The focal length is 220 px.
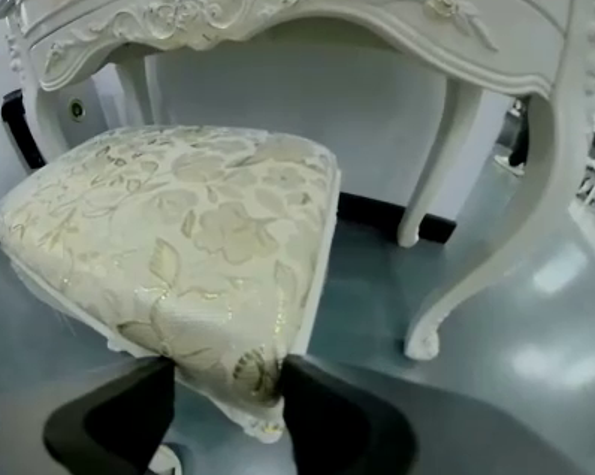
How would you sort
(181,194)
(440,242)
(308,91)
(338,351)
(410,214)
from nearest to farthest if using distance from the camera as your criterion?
(181,194) → (338,351) → (308,91) → (410,214) → (440,242)

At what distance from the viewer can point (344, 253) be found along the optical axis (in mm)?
715

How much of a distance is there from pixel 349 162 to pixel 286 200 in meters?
0.630

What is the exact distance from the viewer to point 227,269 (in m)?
0.096

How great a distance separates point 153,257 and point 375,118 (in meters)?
0.677

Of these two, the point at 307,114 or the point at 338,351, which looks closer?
the point at 338,351

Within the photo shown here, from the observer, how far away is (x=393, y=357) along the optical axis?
510mm

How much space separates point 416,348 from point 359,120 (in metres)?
0.588

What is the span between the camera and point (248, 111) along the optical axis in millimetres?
634

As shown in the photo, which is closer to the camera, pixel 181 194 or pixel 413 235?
pixel 181 194

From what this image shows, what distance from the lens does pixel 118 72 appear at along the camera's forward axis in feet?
1.483

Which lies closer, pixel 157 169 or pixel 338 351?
pixel 157 169

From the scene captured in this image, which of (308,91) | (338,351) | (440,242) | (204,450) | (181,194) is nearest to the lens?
(181,194)

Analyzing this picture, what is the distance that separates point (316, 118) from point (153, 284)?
66.6cm

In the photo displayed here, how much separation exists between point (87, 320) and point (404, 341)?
63.6 centimetres

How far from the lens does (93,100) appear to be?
0.505 meters

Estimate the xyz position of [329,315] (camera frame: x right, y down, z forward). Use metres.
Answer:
(0.085, 0.195, 0.564)

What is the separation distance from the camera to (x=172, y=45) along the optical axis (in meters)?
0.196

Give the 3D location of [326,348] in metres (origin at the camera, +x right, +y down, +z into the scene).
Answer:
(0.076, 0.256, 0.505)

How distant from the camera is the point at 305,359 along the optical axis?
82 mm

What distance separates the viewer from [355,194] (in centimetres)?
77.0

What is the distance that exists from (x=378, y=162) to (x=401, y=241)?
0.266 metres

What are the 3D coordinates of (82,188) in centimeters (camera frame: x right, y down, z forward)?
(-14.1, -3.5, 10.6)
